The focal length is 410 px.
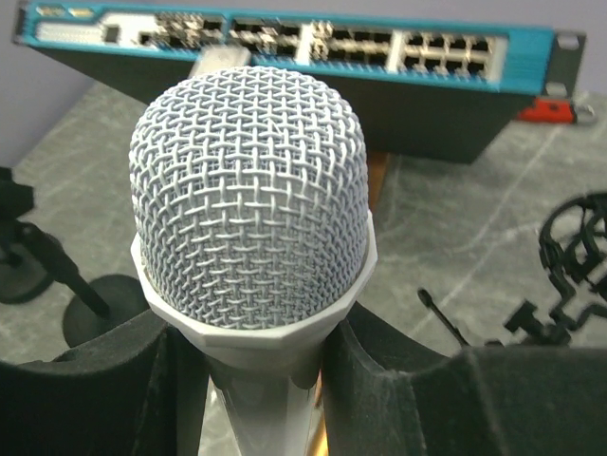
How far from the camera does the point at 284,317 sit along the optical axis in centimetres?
7.9

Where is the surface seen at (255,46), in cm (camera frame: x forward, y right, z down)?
(31.9, -3.8, -14.2)

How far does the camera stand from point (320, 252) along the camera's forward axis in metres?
0.076

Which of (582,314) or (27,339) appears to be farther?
(27,339)

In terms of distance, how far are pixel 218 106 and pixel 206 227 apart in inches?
0.91

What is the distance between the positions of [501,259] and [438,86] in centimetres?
28.0

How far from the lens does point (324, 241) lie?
76 mm

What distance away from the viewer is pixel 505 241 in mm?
505

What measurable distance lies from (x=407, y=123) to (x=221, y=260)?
36.3 centimetres

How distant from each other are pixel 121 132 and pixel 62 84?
18.5cm

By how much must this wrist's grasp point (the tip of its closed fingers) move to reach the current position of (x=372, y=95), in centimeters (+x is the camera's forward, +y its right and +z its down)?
(18.7, 6.9, -12.5)

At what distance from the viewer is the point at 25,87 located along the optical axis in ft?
2.202

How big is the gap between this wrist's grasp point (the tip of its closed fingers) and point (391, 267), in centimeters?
37.6

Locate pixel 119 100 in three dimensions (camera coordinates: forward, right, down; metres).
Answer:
(0.716, -0.331, -0.228)

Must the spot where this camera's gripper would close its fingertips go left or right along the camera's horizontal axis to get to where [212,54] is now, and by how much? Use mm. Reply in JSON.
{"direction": "left", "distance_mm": 57}

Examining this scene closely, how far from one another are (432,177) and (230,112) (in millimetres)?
525

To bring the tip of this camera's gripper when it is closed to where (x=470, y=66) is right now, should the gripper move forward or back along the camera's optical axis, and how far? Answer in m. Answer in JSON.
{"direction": "forward", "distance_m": 0.133}

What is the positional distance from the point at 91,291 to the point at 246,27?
12.90 inches

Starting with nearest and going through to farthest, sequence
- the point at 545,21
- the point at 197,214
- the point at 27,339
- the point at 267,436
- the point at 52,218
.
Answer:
the point at 197,214 → the point at 267,436 → the point at 27,339 → the point at 545,21 → the point at 52,218

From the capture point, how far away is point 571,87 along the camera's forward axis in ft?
0.882

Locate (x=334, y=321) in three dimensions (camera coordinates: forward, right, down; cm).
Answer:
(8.6, 0.6, 1.9)

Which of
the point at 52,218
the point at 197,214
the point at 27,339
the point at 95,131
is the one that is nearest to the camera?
the point at 197,214

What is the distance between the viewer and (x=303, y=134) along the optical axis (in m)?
0.072

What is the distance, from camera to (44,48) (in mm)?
376

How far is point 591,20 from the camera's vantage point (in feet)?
1.751

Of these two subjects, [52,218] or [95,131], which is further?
[95,131]

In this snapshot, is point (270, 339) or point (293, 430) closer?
point (270, 339)
